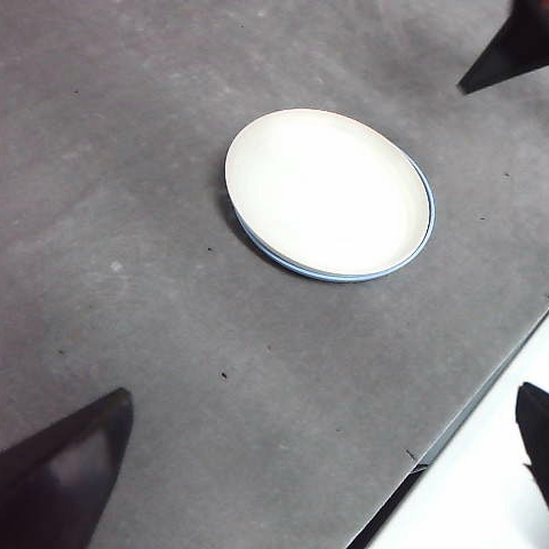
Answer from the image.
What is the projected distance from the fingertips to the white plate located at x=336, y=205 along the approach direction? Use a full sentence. The fingertips would draw even with the white plate located at x=336, y=205 after a forward move of 401 mm.
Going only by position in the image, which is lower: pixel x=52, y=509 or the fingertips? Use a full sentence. In the image, pixel x=52, y=509 appears lower than the fingertips.
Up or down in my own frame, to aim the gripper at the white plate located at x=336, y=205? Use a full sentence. For pointing at the white plate located at x=336, y=205, the required vertical shift in gripper coordinates is down.
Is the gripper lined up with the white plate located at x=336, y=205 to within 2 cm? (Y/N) N
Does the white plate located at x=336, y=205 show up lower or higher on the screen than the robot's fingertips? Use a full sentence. The white plate located at x=336, y=205 is higher in the 2D image.
